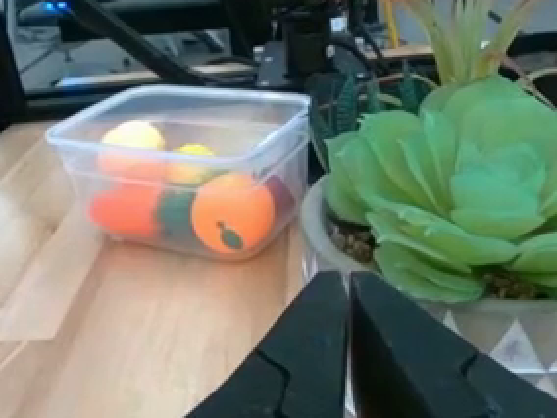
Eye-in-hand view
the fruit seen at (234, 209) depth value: 410 mm
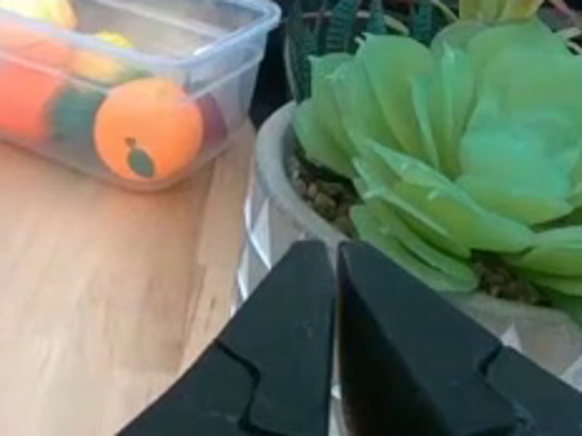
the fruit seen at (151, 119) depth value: 402 mm
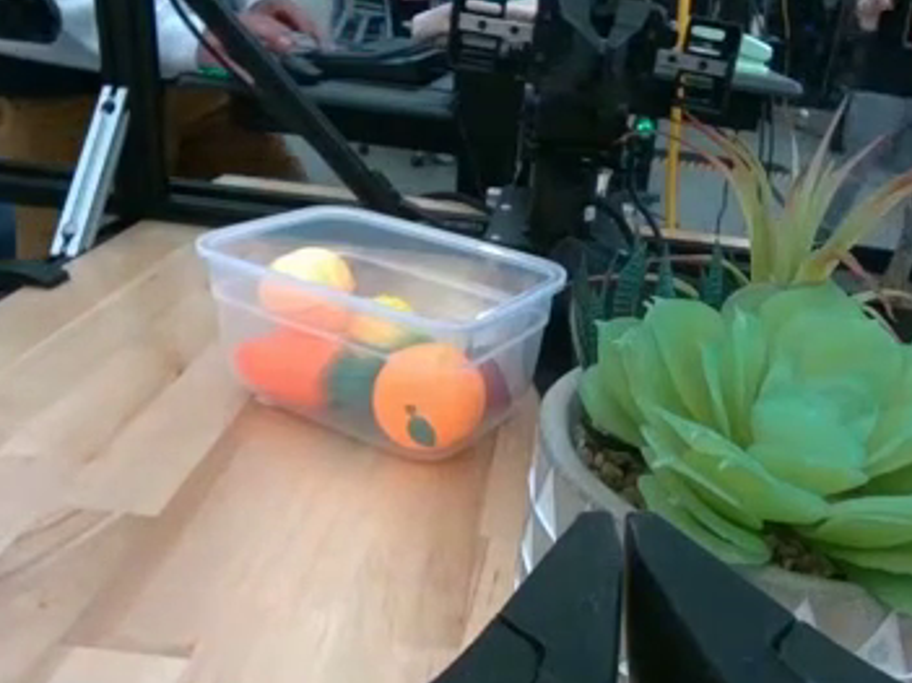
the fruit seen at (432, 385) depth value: 402 mm
